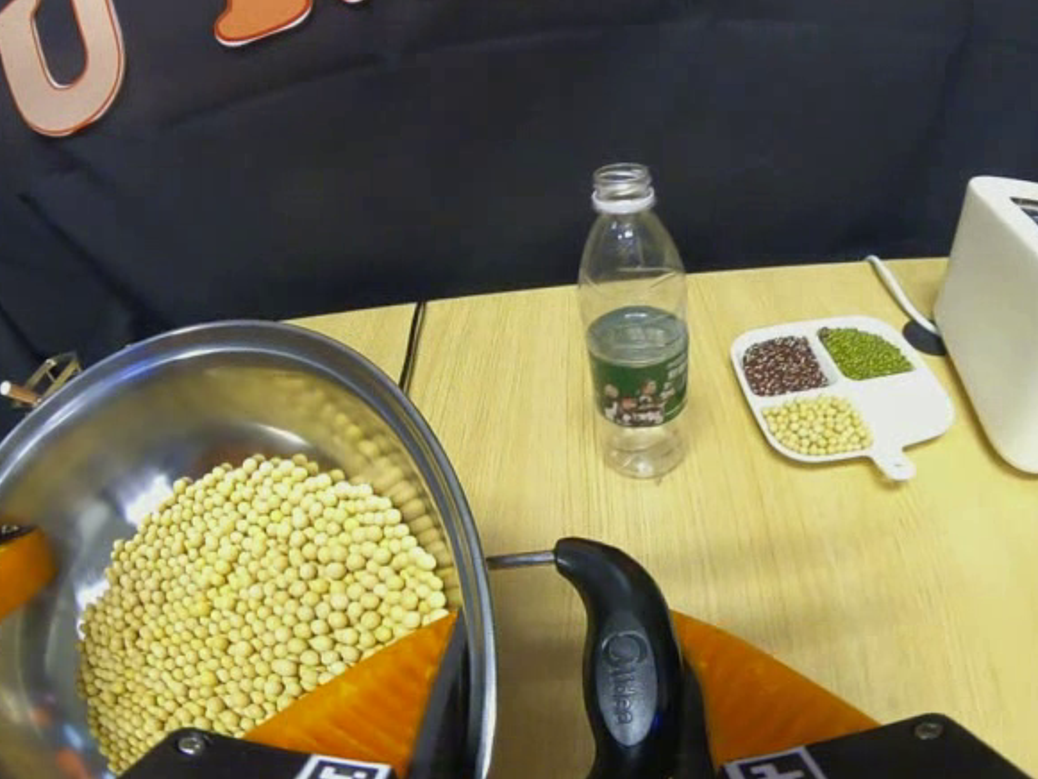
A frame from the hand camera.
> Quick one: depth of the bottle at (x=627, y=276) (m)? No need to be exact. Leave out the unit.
0.28
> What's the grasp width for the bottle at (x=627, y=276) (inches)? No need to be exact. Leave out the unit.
2
